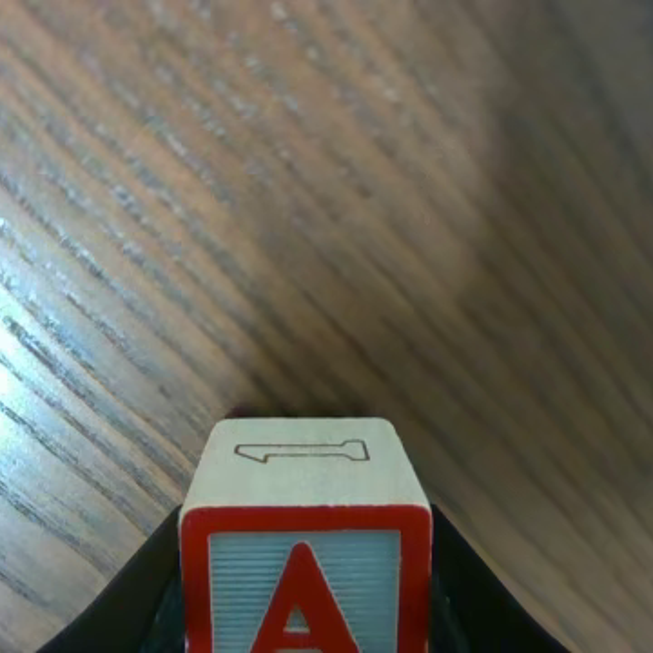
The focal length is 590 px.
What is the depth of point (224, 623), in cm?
7.2
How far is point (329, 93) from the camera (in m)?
0.09
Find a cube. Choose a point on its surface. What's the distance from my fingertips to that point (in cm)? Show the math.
Where the fingertips would meet: at (296, 535), depth ≈ 9.5 cm
Cube: at (307, 508), depth ≈ 7.0 cm
Ahead = object depth − fingertip depth = 7.0 − 9.5 = -2.5 cm
Right of the fingertips ≈ 0.2 cm
Down from the fingertips ≈ -1.2 cm
Straight-line distance = √(ahead² + right² + down²) = √((-2.5)² + 0.2² + (-1.2)²) = 2.8 cm
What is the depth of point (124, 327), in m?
0.10
